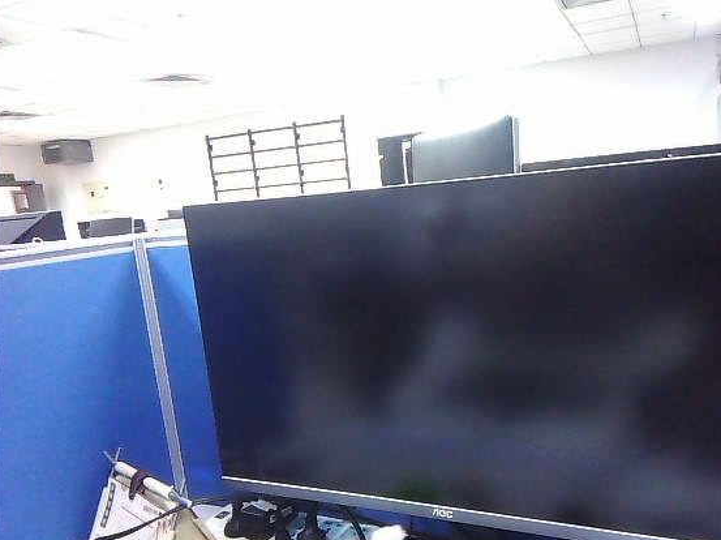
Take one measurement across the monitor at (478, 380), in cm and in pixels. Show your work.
Physical size ≈ 36.2 cm
Opposite edges: (478, 523), (480, 179)
Size in pixels = sqrt((480 - 478)^2 + (523 - 179)^2) = 344 px
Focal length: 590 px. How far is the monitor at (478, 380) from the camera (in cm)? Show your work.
Distance from the camera = focal length * physical size / size in pixels = 590 * 36.2 / 344 = 62.1 cm
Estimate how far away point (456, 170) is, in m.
0.918
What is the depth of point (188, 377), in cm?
97.2
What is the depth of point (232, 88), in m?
5.875
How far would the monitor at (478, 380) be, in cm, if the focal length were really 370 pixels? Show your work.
Distance from the camera = focal length * physical size / size in pixels = 370 * 36.2 / 344 = 38.9 cm
